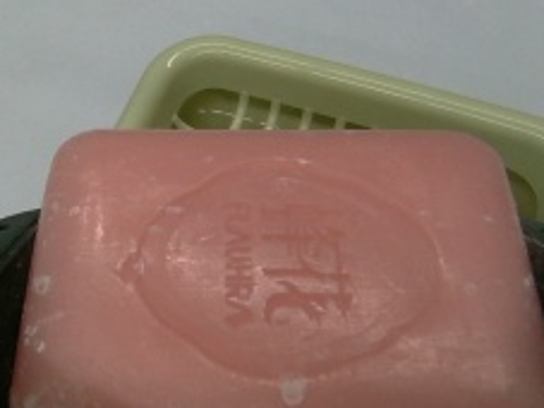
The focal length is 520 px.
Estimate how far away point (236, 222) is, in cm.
7.6
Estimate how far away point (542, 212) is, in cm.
13.4
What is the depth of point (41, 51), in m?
0.194
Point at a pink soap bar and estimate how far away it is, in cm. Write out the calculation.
Pixel: (283, 310)
Edges: (27, 298), (535, 298)
Apparent span = 535 - 27 = 508 px
Physical span ≈ 7.2 cm
Depth = focal length × physical span / apparent span = 520 × 7.2 / 508 = 7.4 cm
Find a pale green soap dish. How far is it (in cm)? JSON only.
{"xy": [221, 82], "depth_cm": 15.4}
